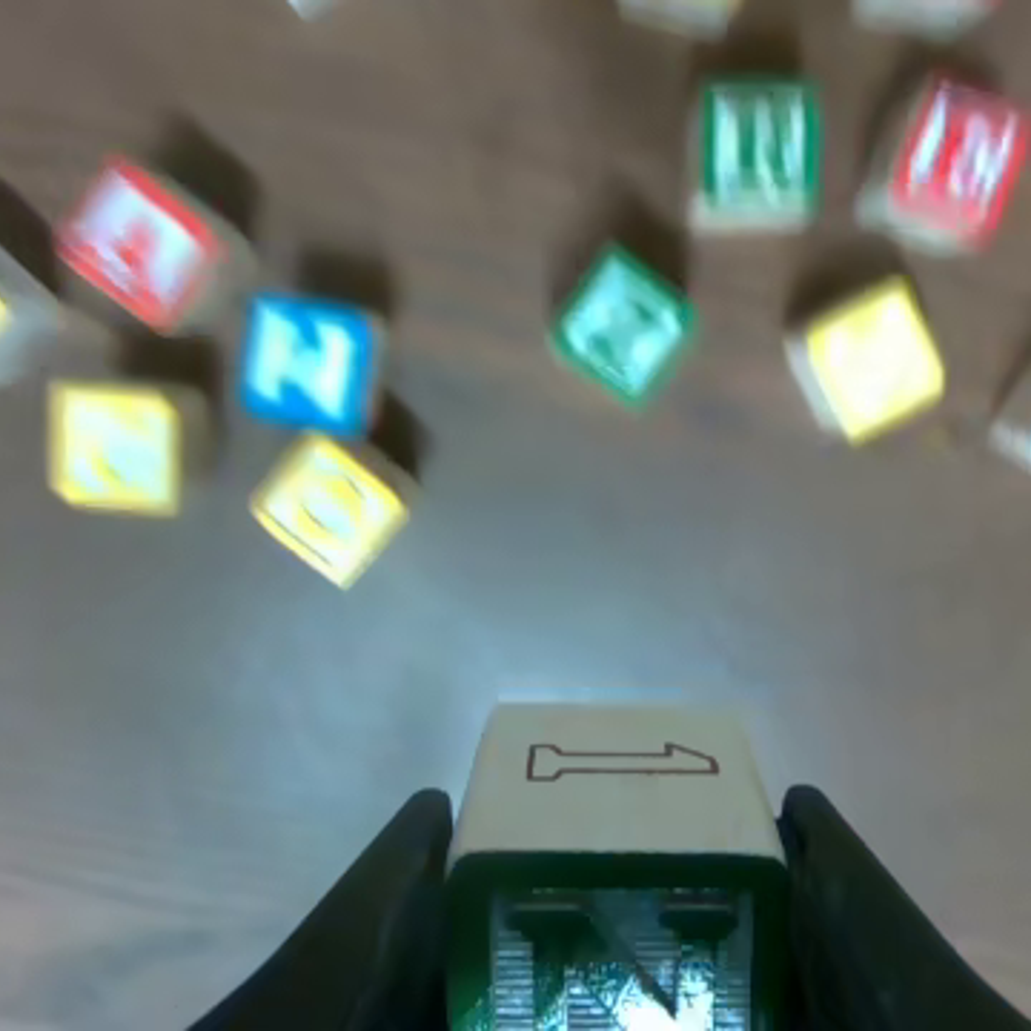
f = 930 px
* **distance from camera to the yellow-faced cube near (115, 419) (inches):** 9.4
* **width of the yellow-faced cube near (115, 419) in scene (inches):** 1.4
